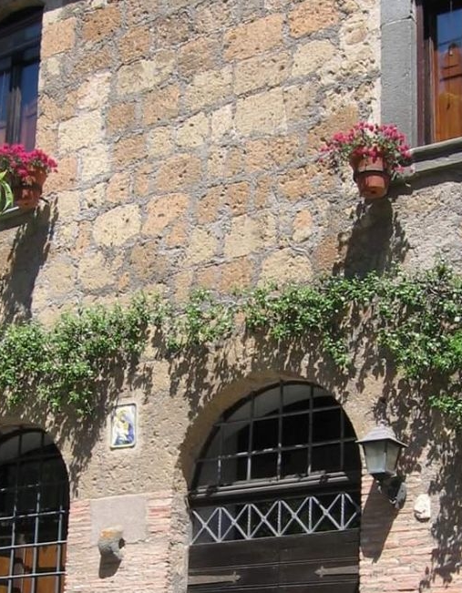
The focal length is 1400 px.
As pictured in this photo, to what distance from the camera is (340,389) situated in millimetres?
9010

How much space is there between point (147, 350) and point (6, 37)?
3.76 m

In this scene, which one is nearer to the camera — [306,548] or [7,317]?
[306,548]

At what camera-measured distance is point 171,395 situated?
981cm

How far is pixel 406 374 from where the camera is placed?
8653 mm

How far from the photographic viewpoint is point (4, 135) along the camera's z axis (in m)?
12.1

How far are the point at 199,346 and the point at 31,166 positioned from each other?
2284mm

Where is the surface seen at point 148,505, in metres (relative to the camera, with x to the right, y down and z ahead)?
(-0.57, 1.45, 9.65)

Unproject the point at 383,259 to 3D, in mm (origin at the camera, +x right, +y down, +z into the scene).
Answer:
(988, -240, 9146)

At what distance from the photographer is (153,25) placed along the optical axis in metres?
11.0

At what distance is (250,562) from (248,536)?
194 millimetres

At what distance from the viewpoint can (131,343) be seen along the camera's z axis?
10075 millimetres

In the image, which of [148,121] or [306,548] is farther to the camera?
[148,121]

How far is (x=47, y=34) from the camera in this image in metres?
11.8

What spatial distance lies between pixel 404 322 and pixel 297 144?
1.67 metres

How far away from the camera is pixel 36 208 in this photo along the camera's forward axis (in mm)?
11147

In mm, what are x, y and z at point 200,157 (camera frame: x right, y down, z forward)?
(-221, -1014, 10304)

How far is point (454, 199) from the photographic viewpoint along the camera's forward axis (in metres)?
8.94

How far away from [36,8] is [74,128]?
154 centimetres

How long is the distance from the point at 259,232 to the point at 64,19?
3.11 metres
